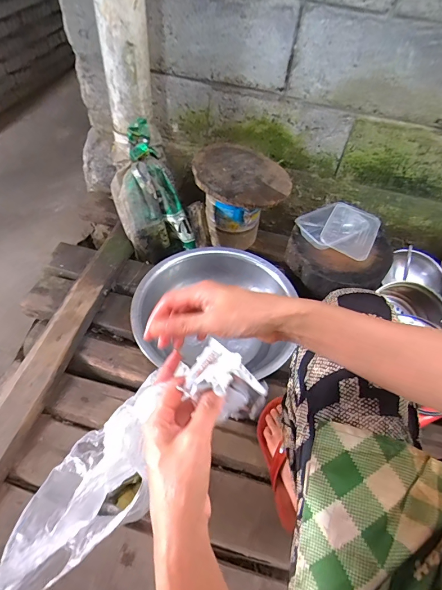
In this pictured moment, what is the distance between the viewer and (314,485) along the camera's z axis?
1.119ft

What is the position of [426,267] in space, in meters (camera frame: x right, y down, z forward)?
(0.561, -0.074, 0.930)

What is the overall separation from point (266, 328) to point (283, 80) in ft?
2.68

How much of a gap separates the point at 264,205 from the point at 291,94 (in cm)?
32.1

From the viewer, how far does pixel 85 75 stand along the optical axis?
3.243ft

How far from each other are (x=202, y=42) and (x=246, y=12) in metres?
0.13

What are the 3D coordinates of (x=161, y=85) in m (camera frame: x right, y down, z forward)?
(-0.164, -0.578, 0.942)

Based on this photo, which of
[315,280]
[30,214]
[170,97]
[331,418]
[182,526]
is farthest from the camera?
[30,214]

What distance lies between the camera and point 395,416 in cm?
35.5

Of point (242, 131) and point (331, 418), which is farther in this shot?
point (242, 131)

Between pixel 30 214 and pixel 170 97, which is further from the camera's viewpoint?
pixel 30 214

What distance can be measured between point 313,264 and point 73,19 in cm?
88.1

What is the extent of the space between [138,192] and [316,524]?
85.3 centimetres

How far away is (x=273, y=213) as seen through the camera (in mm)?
1073

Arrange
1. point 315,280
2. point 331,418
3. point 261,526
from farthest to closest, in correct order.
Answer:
point 315,280, point 261,526, point 331,418

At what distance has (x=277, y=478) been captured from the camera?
0.65 meters

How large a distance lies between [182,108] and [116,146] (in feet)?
0.72

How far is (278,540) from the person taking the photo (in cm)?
60.3

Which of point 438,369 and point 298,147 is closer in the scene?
point 438,369

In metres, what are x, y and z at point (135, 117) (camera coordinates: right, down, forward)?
(-0.224, -0.464, 0.890)

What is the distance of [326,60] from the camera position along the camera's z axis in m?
0.81

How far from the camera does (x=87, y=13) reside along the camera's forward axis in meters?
0.85

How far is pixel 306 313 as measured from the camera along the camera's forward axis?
30.2 centimetres
